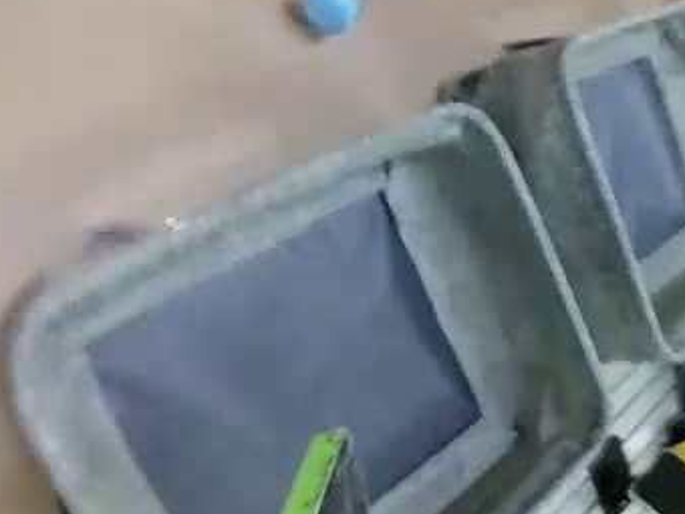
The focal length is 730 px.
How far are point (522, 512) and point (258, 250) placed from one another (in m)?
0.205

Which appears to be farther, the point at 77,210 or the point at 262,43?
the point at 262,43

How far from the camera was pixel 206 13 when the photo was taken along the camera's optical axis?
41.4 cm

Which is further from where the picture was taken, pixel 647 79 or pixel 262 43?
pixel 647 79

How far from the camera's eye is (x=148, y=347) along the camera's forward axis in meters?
0.364

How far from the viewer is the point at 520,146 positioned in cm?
44.4

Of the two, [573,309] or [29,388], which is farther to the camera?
[573,309]

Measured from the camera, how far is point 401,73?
0.482 m

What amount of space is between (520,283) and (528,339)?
43 mm

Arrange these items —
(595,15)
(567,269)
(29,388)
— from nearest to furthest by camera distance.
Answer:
(29,388) → (567,269) → (595,15)

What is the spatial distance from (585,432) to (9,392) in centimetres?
32.8

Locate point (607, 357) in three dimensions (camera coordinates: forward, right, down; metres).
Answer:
(0.454, 0.172, 0.067)

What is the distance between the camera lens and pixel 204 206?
40.0 centimetres

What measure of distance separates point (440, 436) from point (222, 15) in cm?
29.2

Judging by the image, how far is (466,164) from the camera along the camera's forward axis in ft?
1.394

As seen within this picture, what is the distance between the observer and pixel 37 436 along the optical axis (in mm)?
260

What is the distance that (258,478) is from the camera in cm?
38.7

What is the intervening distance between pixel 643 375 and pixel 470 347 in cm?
38.2

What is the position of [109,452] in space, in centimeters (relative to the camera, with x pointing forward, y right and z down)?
(34.5, -11.7, 9.6)

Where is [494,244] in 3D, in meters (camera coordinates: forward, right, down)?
(0.440, 0.093, -0.007)

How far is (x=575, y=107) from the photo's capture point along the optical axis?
40.3 centimetres

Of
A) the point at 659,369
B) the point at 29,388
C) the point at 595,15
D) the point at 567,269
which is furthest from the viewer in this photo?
the point at 659,369

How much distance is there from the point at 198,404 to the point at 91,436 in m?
0.060
